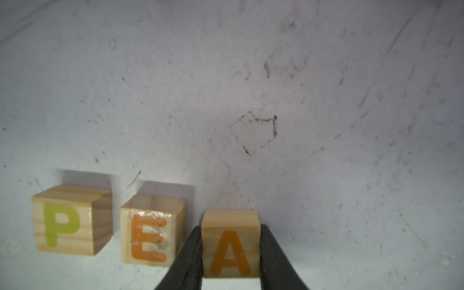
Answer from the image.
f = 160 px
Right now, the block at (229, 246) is 12 millimeters from the gripper tips.
